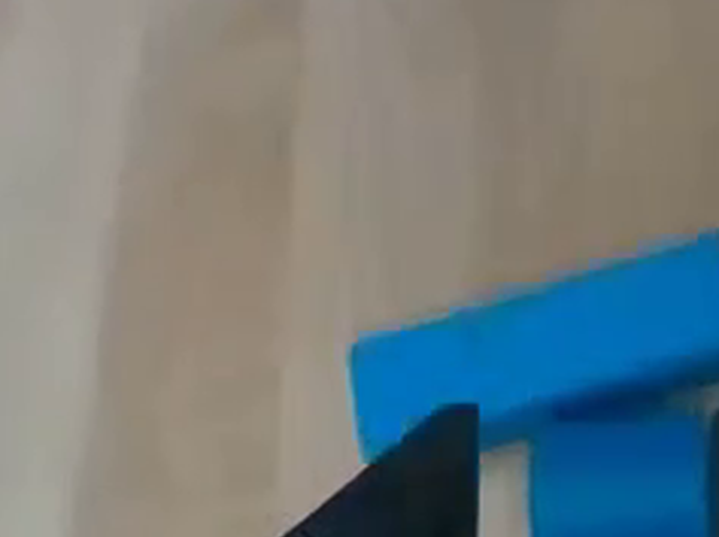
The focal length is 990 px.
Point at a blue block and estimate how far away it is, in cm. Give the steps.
Position in the image: (635, 329)
Endpoints: (530, 293), (566, 412)
Size in pixels = sqrt((566 - 530)^2 + (412 - 293)^2) = 124 px
True size: about 2.4 cm
Depth = focal length * true size / size in pixels = 990 * 2.4 / 124 = 19.2 cm
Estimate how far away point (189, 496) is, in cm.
20.2
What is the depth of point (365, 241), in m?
0.22
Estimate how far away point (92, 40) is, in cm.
27.7
